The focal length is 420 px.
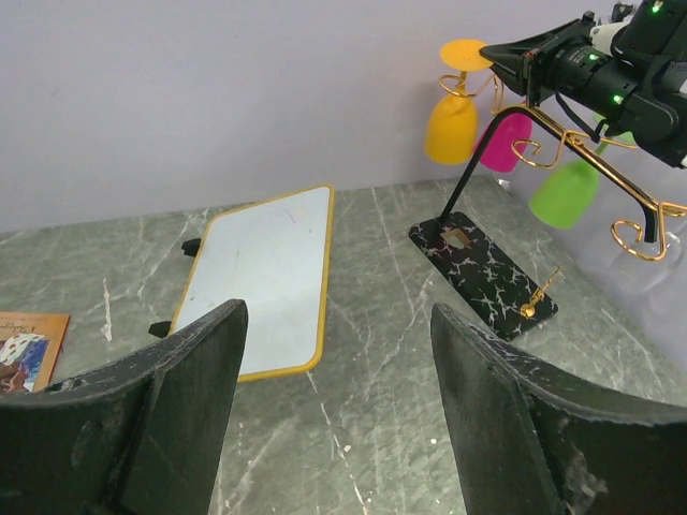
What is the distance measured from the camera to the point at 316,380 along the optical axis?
548mm

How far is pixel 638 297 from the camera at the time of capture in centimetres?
78.1

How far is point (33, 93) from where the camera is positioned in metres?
0.488

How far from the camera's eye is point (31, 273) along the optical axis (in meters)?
0.563

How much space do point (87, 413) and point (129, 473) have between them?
0.066 ft

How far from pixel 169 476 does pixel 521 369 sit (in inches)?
3.36

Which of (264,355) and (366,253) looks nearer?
(264,355)

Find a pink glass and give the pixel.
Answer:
(505,145)

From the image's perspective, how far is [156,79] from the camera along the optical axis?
532 mm

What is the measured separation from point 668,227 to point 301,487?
2.401ft

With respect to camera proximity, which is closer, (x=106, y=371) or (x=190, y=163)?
(x=106, y=371)

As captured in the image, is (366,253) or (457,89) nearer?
(457,89)

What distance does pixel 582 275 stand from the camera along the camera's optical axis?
0.813m

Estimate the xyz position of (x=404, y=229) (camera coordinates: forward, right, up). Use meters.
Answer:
(0.790, 0.116, 0.059)

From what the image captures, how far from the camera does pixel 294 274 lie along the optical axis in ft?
1.670

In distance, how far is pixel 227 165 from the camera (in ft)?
2.215

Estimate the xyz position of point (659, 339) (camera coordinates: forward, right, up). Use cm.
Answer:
(76.0, 58.0, -14.5)

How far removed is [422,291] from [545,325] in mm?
217

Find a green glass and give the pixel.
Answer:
(564, 193)
